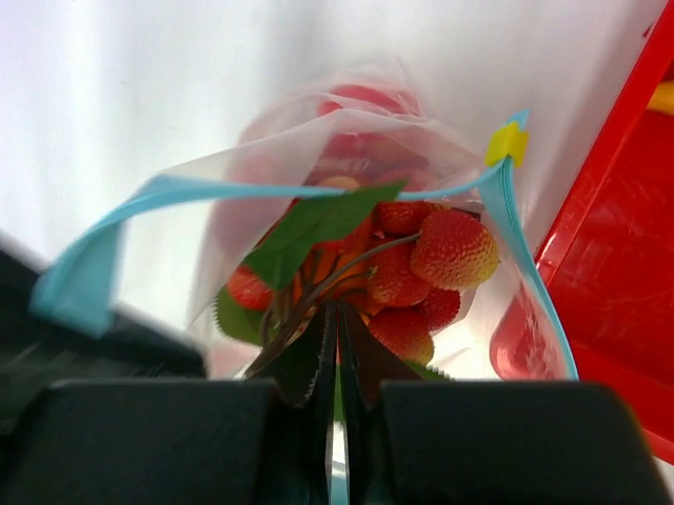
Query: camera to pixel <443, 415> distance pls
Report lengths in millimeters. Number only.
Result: 34
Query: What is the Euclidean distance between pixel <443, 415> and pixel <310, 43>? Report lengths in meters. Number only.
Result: 0.357
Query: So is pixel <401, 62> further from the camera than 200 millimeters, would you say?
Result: Yes.
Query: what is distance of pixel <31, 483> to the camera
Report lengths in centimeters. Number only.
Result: 2.9
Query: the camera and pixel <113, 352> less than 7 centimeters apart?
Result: No.
